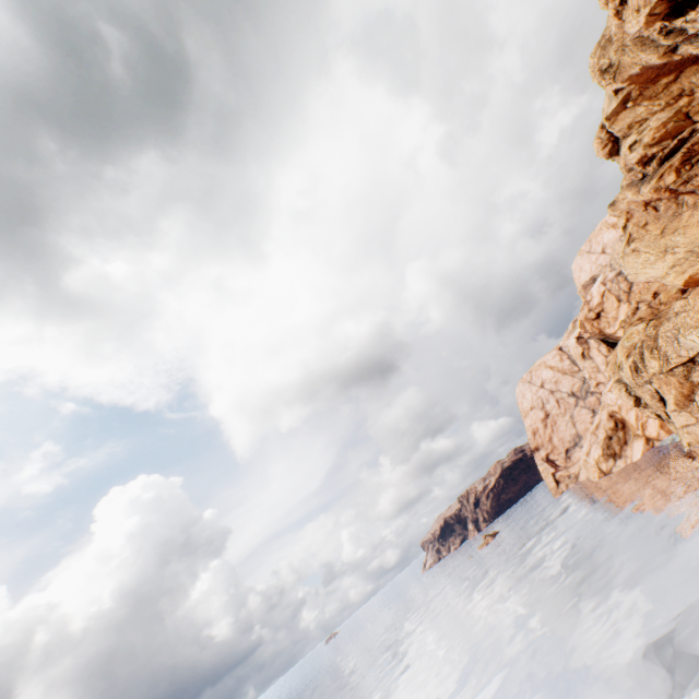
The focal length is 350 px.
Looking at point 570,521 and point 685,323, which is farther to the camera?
point 570,521

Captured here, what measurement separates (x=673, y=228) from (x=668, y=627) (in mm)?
45354

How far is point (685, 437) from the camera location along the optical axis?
1775 inches

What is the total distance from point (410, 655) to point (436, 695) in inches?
1036

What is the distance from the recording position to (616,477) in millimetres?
58969

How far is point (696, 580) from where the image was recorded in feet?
74.1

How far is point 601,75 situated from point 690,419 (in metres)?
42.0

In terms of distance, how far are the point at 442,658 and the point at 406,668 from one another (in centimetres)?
1214

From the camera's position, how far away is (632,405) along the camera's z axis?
5419cm

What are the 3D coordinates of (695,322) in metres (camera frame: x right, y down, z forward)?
(44.23, -3.42, 44.72)

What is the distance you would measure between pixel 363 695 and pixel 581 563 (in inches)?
1868

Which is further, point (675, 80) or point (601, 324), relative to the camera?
point (601, 324)

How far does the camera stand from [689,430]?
44781 mm

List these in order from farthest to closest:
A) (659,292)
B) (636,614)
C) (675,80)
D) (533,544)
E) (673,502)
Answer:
(533,544), (659,292), (673,502), (675,80), (636,614)

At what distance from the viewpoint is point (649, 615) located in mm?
23094

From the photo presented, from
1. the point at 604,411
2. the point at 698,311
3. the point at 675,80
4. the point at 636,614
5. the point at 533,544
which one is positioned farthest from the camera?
the point at 604,411

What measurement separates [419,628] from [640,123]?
89.3m

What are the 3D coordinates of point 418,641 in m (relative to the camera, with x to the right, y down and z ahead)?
(12.51, 52.69, 63.03)

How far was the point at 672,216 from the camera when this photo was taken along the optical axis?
43.8 meters

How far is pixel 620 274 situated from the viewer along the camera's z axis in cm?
6562

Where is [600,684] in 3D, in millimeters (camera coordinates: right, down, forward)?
(15117, 20189, 21078)

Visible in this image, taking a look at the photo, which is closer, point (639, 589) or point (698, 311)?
point (639, 589)

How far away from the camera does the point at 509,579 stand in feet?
178
